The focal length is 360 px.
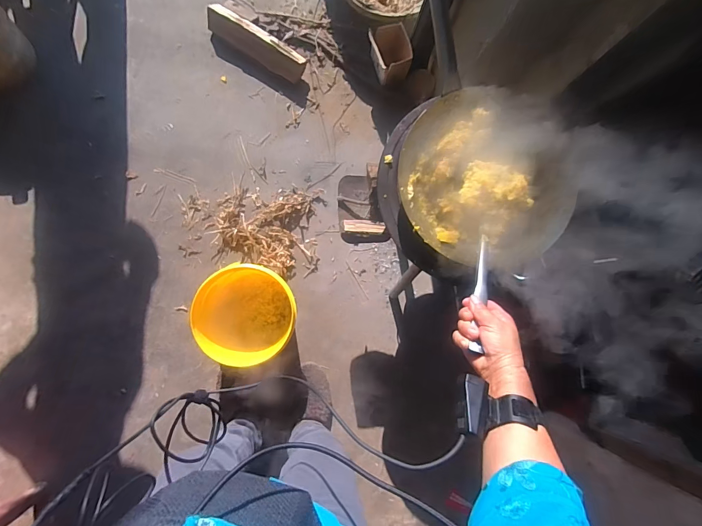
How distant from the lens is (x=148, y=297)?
113.6cm

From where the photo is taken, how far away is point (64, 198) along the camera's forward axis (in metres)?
1.161

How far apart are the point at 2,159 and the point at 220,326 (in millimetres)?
961

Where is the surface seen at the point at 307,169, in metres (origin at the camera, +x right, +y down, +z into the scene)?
(-0.149, -0.319, 1.228)

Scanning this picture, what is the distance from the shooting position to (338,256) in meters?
1.205

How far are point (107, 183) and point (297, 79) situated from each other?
2.362 ft

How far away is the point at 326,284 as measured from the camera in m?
1.191

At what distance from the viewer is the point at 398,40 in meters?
1.174

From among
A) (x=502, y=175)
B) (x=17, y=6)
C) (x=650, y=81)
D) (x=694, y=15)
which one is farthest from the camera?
(x=17, y=6)

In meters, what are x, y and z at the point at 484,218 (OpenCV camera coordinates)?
(0.231, -0.078, 0.625)

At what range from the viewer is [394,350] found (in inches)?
47.44

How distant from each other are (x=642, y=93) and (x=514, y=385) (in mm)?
874

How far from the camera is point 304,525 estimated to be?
0.331 m

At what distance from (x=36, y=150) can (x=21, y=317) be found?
546 millimetres

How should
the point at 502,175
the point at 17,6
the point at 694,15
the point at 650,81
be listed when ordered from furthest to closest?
the point at 17,6 > the point at 650,81 > the point at 694,15 > the point at 502,175

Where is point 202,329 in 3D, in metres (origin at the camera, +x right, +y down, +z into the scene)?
(-0.374, 0.167, 0.909)

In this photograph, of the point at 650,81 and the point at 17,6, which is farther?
the point at 17,6

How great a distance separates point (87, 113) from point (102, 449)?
1.076 m

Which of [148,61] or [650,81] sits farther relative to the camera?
[148,61]

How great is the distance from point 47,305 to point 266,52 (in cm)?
108.7

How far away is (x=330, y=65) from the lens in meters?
1.279

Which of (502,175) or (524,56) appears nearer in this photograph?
(502,175)

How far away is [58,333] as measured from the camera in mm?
1122
